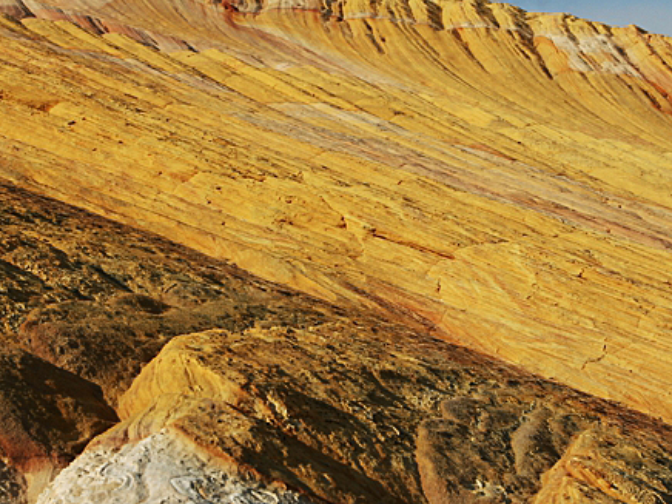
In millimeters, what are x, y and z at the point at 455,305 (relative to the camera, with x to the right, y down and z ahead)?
(1965, 887, 14204)

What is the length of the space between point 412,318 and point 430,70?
791 inches

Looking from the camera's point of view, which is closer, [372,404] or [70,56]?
[372,404]

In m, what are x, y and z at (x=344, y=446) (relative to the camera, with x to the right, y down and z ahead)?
(0.08, 1.93, 8.56)

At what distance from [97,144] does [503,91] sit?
18.3 meters

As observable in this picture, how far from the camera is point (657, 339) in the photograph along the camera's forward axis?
13432 millimetres

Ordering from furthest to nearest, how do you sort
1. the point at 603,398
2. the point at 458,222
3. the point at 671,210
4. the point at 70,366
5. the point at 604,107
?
the point at 604,107 → the point at 671,210 → the point at 458,222 → the point at 603,398 → the point at 70,366

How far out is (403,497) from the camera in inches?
325

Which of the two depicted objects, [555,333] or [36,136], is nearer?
[555,333]

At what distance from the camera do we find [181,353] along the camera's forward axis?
918 centimetres

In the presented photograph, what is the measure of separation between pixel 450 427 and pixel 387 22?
2890cm

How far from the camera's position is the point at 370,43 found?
34034mm

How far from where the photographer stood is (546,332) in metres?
13.6

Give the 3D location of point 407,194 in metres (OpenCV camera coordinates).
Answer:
(1.42, -1.14, 17.11)

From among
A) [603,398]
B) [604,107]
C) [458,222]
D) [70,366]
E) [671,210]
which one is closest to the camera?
[70,366]

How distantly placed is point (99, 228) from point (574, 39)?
28.5 meters

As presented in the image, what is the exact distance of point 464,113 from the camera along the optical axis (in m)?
26.0

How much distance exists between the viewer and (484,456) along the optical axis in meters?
8.97

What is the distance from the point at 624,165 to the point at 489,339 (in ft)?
37.1

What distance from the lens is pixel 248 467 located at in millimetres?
7669

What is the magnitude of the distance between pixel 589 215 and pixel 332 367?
32.8 feet

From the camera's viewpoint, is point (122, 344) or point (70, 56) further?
point (70, 56)

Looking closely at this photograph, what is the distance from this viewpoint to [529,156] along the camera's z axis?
22520 millimetres
